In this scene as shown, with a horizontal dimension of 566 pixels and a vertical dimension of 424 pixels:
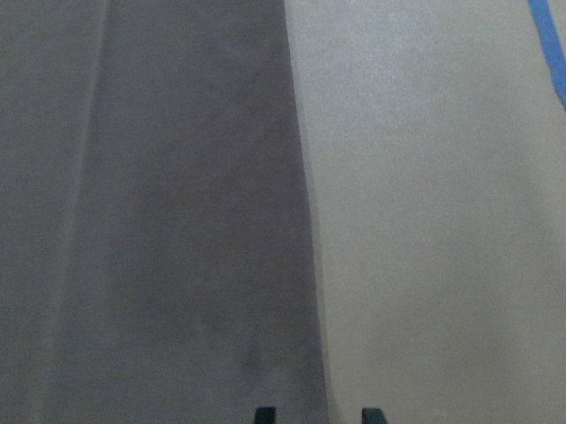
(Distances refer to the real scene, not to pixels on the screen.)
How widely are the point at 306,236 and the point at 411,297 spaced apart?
0.189 feet

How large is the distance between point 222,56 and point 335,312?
0.514ft

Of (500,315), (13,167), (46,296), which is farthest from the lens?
(13,167)

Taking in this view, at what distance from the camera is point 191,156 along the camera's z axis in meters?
0.222

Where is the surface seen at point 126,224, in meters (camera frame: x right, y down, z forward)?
(-0.083, 0.007, 0.216)

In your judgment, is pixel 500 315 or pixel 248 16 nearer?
pixel 500 315

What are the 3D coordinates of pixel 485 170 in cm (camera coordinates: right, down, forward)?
(10.1, -2.0, 20.5)

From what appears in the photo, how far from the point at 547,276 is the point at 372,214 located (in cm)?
8.4

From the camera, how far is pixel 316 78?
9.07 inches

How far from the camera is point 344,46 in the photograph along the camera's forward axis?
234 millimetres

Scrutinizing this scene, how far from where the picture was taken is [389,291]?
194 millimetres

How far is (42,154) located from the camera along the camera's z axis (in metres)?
0.235

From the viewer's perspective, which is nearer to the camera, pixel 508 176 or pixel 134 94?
pixel 508 176

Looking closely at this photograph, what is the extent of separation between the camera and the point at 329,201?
210 mm

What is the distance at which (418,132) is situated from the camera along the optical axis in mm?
214

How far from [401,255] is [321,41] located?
0.131m

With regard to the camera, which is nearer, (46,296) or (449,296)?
(449,296)

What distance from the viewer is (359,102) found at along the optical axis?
223 mm

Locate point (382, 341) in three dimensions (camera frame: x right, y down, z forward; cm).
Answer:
(4.5, 6.0, 18.9)

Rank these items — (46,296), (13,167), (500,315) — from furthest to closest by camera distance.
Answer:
(13,167), (46,296), (500,315)

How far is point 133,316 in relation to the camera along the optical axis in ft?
0.663

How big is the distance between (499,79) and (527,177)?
5.6cm

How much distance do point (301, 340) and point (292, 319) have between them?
0.010m
